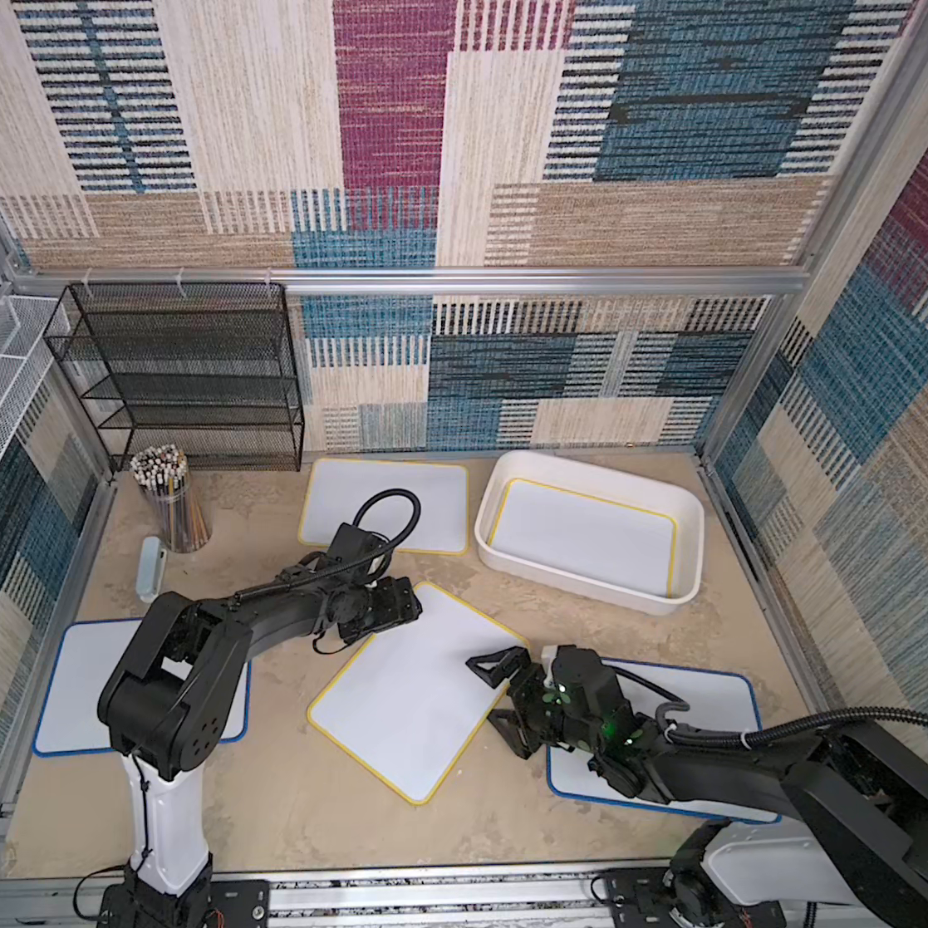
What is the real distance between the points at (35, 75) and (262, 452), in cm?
66.7
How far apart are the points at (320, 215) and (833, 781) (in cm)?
87.3
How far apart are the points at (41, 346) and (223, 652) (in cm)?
59.3
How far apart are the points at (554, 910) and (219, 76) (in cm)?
108.9
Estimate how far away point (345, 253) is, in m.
0.951
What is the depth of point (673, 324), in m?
1.063
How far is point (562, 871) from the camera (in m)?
0.793
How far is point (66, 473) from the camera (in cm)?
114.3
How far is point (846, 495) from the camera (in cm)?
90.9
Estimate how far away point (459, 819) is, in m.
0.818
